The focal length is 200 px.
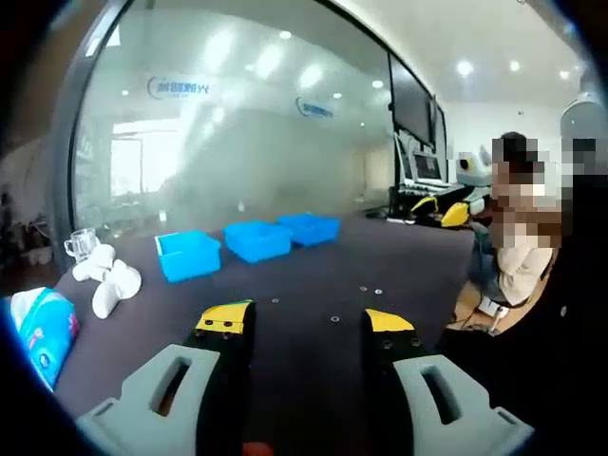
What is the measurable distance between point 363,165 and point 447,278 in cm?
102.9

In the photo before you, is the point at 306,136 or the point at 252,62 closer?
the point at 252,62

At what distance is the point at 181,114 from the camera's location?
20.36 inches

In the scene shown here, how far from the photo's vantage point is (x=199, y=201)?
62.5cm

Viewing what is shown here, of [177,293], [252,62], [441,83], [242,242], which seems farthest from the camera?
[441,83]

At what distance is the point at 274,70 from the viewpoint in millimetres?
708

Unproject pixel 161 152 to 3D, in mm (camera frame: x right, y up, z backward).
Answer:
(-487, 217, -501)

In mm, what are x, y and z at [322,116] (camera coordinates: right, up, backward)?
(65, 521, -933)

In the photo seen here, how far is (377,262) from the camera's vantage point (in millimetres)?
381

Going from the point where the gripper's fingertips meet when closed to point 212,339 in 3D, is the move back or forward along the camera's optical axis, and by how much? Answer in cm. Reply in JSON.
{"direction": "back", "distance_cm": 5.9}

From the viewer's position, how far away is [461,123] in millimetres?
2455

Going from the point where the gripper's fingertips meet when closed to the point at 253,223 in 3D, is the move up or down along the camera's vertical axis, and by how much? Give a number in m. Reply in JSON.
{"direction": "up", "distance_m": 0.037}

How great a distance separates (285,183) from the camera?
0.855 metres

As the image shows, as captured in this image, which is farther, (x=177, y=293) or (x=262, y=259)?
(x=262, y=259)

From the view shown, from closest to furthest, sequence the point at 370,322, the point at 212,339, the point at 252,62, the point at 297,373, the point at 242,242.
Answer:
the point at 212,339 < the point at 370,322 < the point at 297,373 < the point at 242,242 < the point at 252,62

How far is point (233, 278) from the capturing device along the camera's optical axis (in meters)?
0.316

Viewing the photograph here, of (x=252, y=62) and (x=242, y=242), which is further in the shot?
(x=252, y=62)

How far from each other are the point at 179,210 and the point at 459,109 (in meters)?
3.974

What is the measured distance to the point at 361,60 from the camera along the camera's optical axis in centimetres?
108.7

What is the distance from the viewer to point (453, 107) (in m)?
2.451

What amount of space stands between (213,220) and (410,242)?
65.0 centimetres

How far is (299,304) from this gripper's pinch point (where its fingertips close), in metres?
0.142

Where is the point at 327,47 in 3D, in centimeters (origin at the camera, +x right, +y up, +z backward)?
(10.4, 101.2, -87.2)

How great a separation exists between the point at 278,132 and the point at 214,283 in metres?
0.684

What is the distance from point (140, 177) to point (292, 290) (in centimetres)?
60.0

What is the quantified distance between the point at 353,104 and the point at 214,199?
0.980 meters

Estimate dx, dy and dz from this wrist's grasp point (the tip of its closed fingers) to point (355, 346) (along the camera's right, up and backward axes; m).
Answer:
(0.049, -0.079, -0.046)
